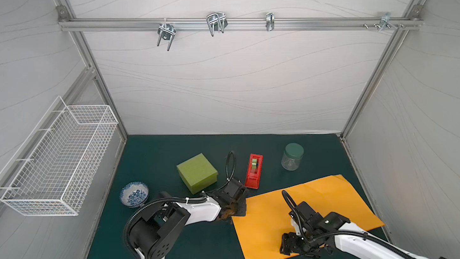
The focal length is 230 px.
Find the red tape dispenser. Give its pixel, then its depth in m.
(253, 180), 0.993 m
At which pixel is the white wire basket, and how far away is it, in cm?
(50, 172), 69.6 cm
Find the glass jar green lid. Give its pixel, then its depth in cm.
(292, 154), 103.5 cm
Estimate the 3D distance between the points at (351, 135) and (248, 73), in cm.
67.6
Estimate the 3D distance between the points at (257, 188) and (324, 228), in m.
0.46
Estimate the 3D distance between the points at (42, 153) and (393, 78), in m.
1.27
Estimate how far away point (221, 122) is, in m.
1.20
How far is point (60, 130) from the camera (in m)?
0.75
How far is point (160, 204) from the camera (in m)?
0.52
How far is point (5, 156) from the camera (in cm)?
58.4
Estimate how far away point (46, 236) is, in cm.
71.7
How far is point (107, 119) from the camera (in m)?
0.77
